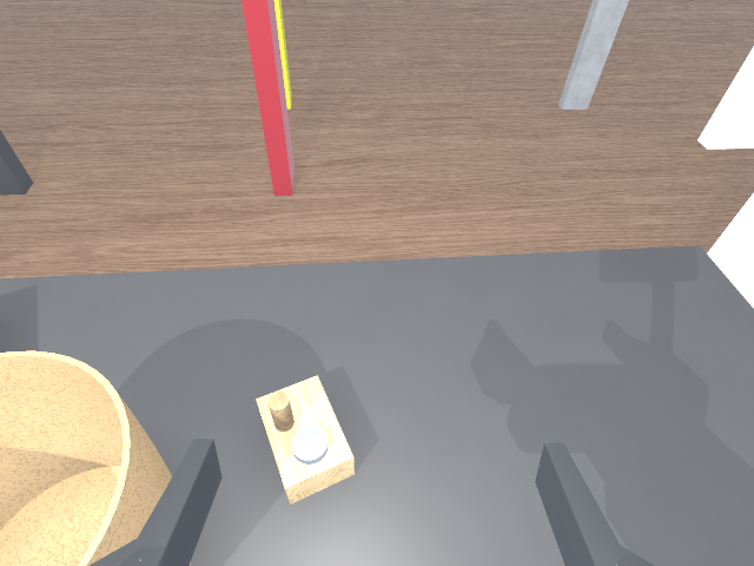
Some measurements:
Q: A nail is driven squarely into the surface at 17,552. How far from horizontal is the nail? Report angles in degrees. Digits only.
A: 90
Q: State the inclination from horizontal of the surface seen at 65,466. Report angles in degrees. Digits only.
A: 85
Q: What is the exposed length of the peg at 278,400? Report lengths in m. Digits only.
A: 0.03
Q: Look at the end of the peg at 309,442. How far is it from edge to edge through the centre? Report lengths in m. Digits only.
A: 0.03
